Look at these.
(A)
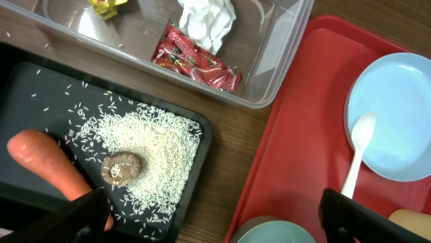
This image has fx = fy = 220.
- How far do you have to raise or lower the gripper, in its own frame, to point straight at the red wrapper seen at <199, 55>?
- Around 28 mm up, I think.
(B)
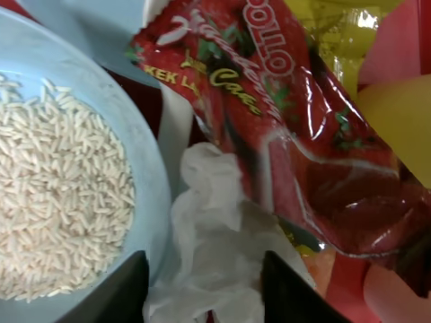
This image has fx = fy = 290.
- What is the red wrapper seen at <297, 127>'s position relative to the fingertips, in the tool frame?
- I'd say 24 mm right, 47 mm up and 1 mm forward.
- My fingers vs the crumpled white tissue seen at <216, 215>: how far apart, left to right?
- Probably 4 mm right.
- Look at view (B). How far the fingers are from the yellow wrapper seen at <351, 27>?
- About 96 mm from the yellow wrapper seen at <351, 27>.
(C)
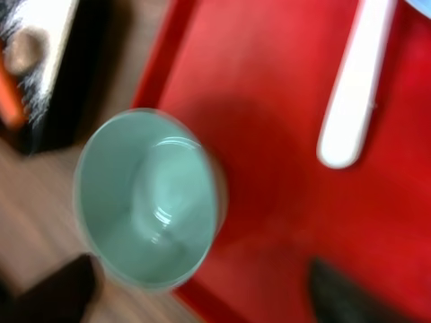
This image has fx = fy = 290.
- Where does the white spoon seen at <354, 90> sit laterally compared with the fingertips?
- I'd say 83 mm right.
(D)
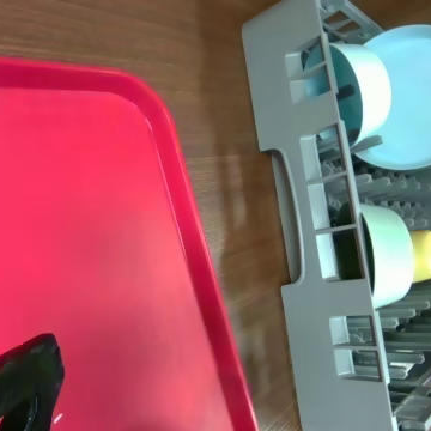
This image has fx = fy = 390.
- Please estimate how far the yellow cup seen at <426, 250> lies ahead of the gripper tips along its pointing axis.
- Around 327 mm to go.
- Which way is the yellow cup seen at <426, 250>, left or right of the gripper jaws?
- Pretty sure it's right.
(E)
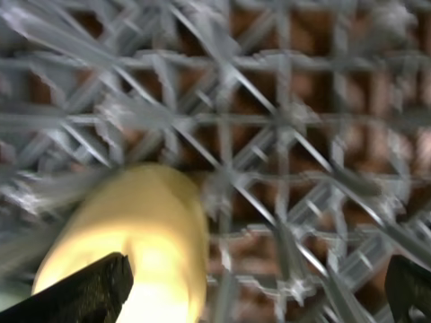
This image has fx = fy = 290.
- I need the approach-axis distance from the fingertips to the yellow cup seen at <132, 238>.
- Around 26 mm forward.
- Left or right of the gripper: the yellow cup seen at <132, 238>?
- Left for the yellow cup seen at <132, 238>.
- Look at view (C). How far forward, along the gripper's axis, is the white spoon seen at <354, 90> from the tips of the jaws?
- Estimated 86 mm.
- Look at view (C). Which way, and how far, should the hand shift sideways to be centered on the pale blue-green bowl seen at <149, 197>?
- It's 39 mm left.
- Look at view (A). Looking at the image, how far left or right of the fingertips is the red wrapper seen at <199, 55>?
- Just about 20 mm left.
